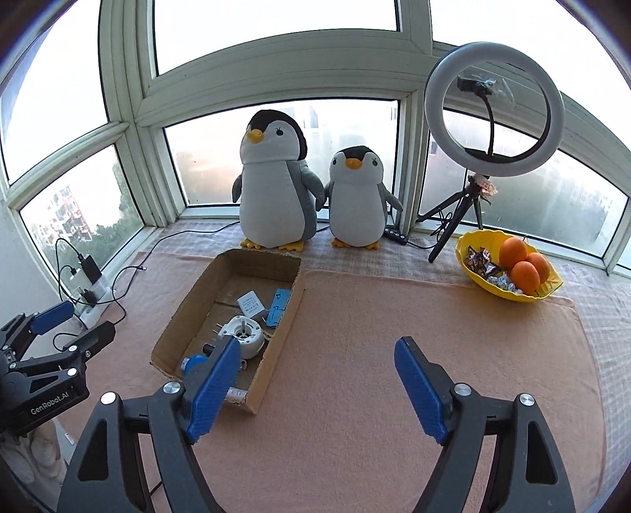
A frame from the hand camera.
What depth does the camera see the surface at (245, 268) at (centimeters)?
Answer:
47.0
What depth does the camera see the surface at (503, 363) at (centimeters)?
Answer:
29.7
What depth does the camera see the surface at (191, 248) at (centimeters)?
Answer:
57.7
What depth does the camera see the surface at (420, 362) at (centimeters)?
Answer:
8.9
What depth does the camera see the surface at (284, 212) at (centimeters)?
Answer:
48.6
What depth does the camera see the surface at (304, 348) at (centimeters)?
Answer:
36.0
